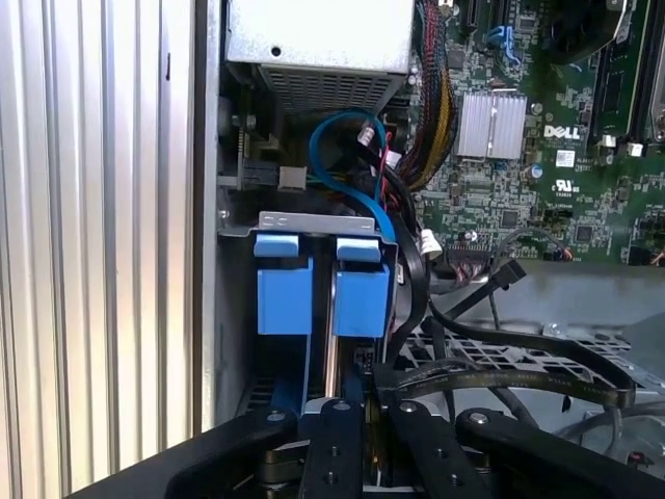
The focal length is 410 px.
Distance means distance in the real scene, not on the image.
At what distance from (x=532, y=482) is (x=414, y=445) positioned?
2.8 cm

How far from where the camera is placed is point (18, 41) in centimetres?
28.2

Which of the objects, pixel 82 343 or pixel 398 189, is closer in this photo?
pixel 398 189

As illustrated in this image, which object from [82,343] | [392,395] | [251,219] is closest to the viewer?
[392,395]

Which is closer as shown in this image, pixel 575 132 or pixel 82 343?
pixel 575 132

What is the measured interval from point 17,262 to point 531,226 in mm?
383

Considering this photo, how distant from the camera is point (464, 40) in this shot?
27.5 centimetres

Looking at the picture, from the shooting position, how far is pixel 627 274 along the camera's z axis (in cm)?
31.9

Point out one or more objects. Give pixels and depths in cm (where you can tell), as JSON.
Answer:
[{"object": "disk", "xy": [328, 332], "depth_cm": 17.0}, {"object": "blue cable", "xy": [315, 152]}]

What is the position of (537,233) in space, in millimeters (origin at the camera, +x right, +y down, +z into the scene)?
(150, -15, 300)

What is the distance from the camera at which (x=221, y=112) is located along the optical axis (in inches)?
5.72

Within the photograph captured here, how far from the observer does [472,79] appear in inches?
11.02

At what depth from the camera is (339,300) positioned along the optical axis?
161 mm

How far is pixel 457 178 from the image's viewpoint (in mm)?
290

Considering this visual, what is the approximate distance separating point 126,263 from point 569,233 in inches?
13.12

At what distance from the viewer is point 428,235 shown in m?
0.220

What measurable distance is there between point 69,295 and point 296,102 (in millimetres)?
244

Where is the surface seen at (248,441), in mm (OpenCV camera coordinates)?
(-20, 45, 99)
